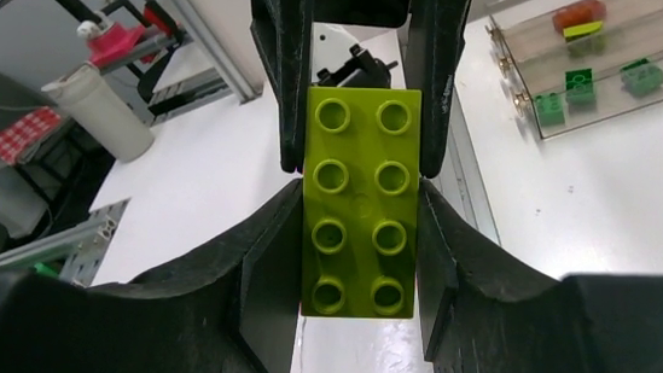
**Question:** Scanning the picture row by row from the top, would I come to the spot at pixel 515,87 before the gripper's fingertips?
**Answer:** Yes.

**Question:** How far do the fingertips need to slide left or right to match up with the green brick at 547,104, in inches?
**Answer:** Right 7.7in.

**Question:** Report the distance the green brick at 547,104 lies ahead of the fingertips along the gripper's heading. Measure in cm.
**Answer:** 28.9cm.

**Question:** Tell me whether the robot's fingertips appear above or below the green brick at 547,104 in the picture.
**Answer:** Below.

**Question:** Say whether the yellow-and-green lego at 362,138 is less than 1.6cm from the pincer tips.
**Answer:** No.

